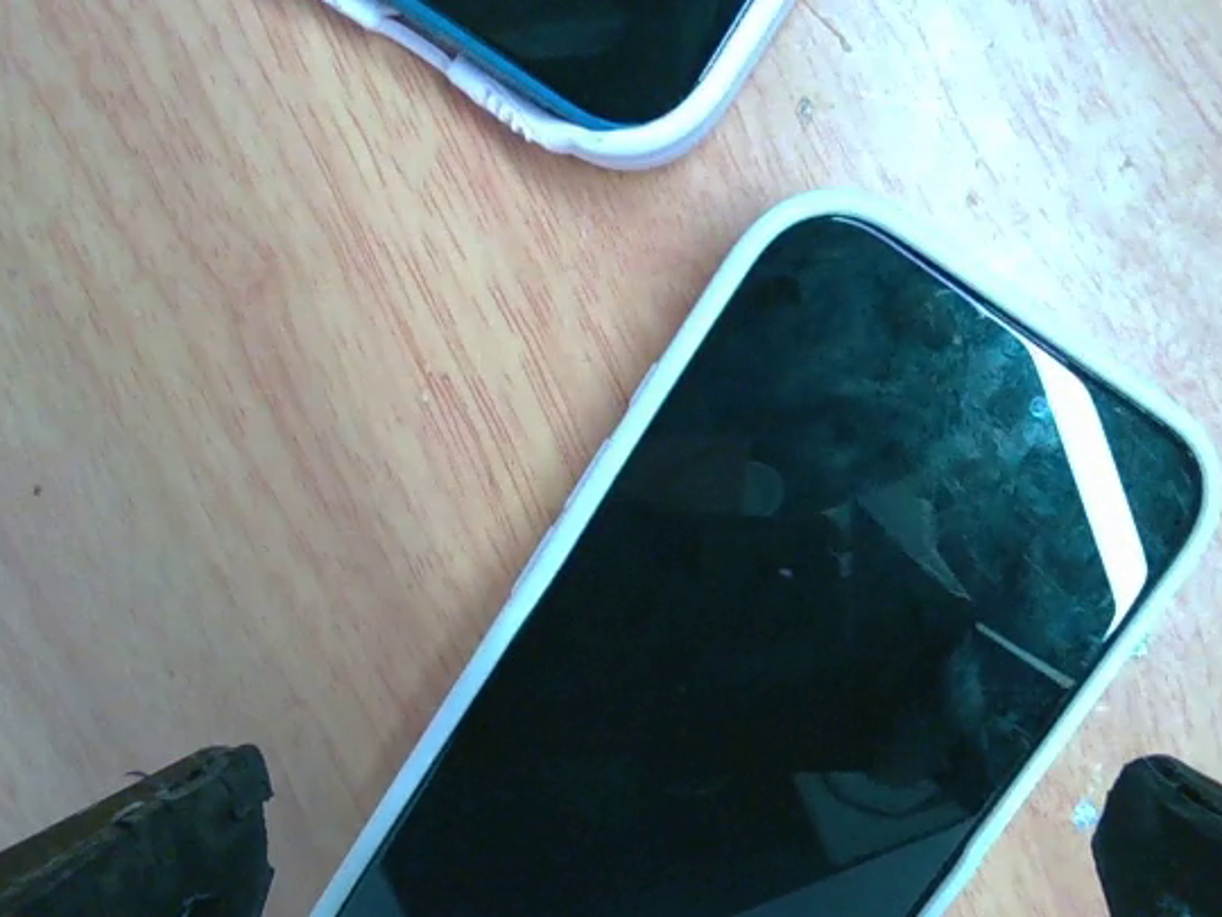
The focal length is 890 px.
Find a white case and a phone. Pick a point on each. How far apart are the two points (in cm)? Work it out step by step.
White case: at (854, 204), depth ≈ 11.4 cm
Phone: at (879, 526), depth ≈ 12.1 cm
Difference across the image ≈ 4.2 cm
Depth difference = 12.1 − 11.4 = 0.7 cm
Total distance = √(difference across the image² + depth difference²) = √(4.2² + 0.7²) = 4.3 cm
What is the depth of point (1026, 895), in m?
0.140
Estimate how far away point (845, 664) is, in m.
0.124
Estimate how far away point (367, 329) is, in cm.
12.2
